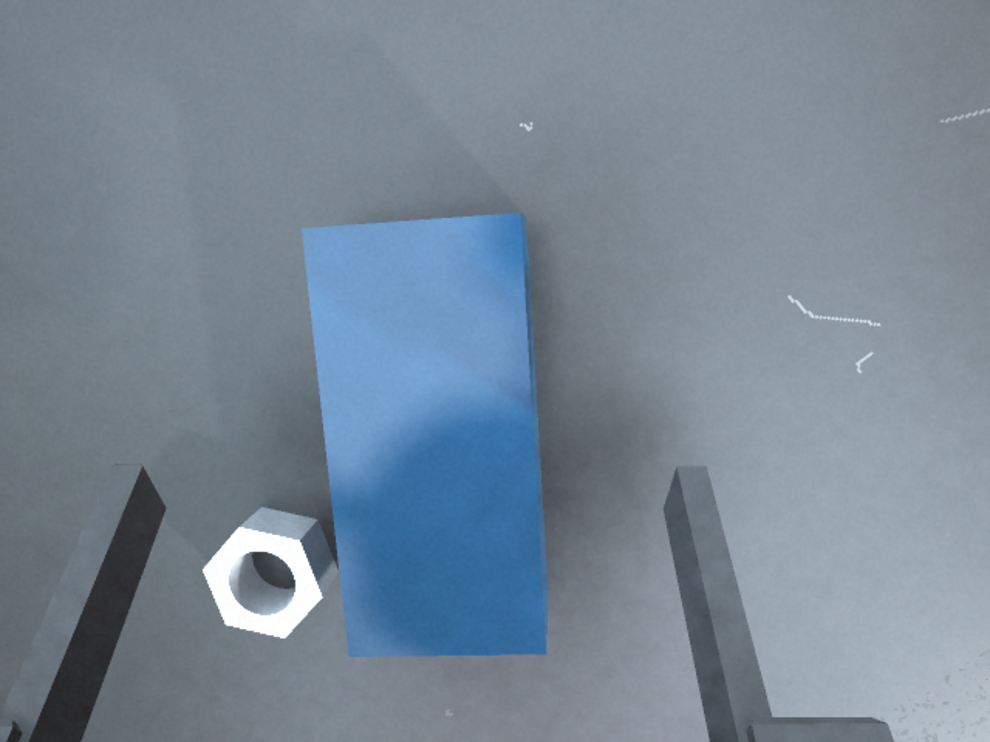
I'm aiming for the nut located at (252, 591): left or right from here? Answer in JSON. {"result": "left"}
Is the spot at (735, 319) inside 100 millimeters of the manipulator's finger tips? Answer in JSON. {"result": true}
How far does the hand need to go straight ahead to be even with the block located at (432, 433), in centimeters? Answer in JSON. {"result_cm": 1.1}
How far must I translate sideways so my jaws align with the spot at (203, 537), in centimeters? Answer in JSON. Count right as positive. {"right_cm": -4.5}
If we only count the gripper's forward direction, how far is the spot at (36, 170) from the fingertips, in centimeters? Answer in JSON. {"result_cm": 5.7}
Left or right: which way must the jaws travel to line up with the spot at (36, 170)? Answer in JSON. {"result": "left"}
